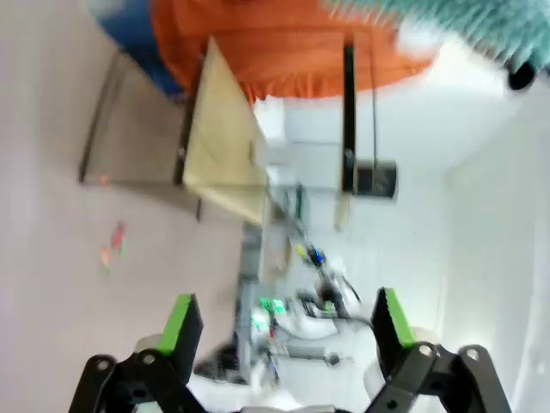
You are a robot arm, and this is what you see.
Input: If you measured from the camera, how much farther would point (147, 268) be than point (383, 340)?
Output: 41.1 cm
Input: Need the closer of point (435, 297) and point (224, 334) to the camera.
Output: Point (224, 334)
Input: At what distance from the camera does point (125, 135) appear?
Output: 43.9 cm
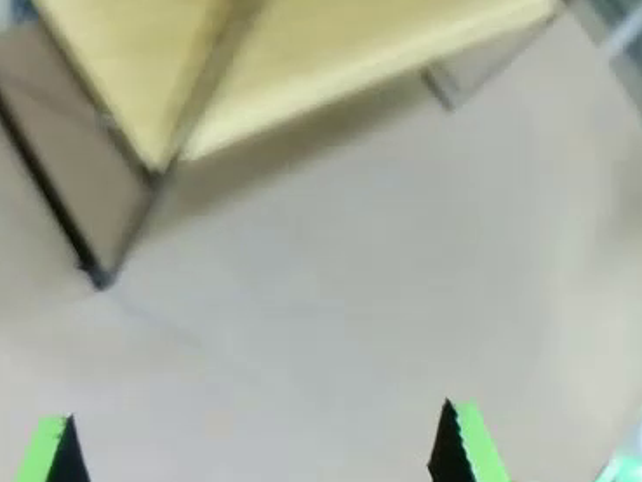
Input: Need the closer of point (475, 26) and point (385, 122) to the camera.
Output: Point (475, 26)
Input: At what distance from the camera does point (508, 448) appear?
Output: 53.0 cm
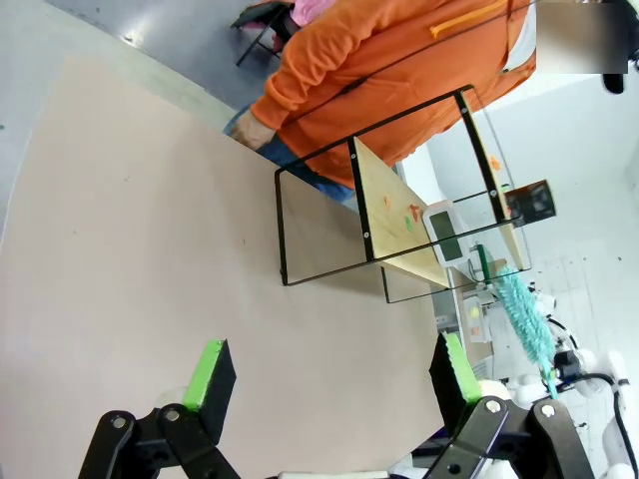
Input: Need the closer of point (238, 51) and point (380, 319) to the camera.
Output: Point (380, 319)
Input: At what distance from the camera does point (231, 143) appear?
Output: 55.3 cm
